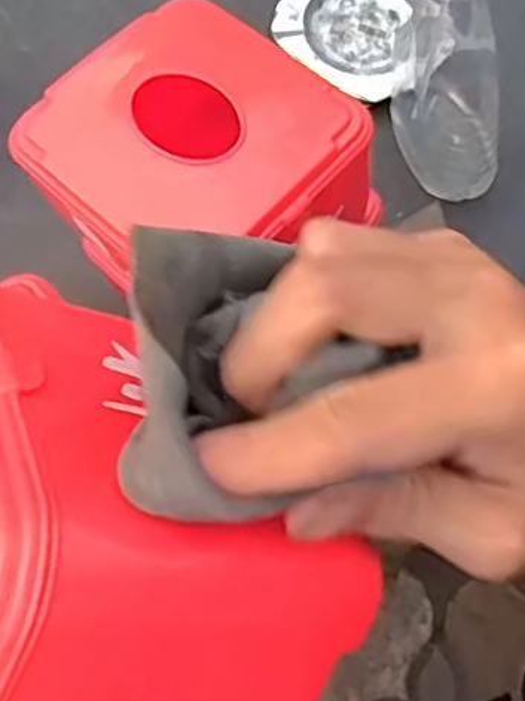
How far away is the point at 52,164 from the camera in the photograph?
1.164 ft

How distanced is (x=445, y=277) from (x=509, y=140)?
381 millimetres

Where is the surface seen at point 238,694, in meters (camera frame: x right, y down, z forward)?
(-0.004, 0.070, 0.198)

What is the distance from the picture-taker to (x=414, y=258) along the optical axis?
200 millimetres

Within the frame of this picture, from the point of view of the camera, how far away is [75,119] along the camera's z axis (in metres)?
0.357

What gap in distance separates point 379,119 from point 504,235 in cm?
11.9

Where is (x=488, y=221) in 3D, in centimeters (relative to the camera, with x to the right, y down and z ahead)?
(14.7, -8.3, 52.4)

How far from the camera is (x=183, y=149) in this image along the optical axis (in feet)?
1.136

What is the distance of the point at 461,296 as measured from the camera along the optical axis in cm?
19.2

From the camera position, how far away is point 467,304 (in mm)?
190

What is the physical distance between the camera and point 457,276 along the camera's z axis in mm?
196

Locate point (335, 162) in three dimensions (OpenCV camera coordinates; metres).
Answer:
(0.030, -0.079, 0.343)

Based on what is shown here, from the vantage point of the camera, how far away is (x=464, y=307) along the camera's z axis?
0.190m

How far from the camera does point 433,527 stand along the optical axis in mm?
202
